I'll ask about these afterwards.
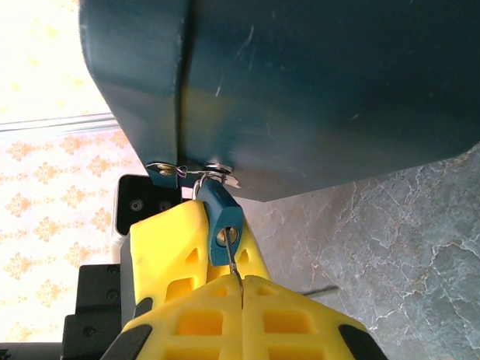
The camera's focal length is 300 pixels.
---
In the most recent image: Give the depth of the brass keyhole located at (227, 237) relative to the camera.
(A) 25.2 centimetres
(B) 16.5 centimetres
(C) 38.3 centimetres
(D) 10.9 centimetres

D

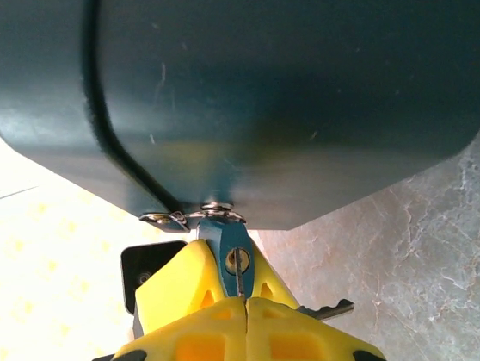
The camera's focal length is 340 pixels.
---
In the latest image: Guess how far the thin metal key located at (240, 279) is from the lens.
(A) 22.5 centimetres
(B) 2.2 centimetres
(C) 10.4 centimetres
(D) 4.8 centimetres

C

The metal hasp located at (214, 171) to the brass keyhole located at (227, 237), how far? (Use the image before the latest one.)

2.7 centimetres

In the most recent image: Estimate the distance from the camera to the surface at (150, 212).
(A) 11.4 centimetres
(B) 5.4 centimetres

A

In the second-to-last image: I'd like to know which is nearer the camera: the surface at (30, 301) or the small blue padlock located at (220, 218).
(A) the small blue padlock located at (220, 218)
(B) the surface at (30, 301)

A

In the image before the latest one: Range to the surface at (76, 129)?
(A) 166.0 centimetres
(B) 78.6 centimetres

B

